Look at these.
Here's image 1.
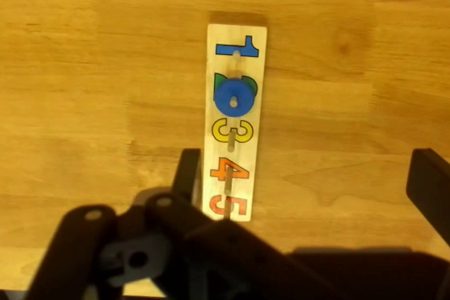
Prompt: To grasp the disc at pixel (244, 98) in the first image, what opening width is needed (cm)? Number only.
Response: 3.7

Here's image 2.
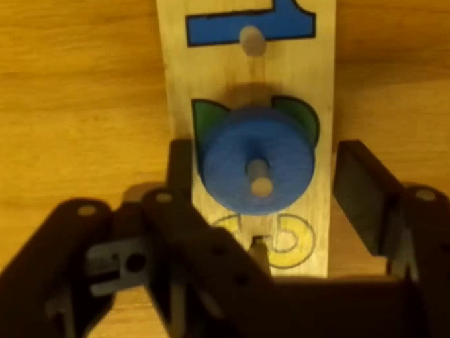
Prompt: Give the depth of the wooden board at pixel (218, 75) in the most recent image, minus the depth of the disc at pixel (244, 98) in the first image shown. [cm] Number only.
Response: -20.3

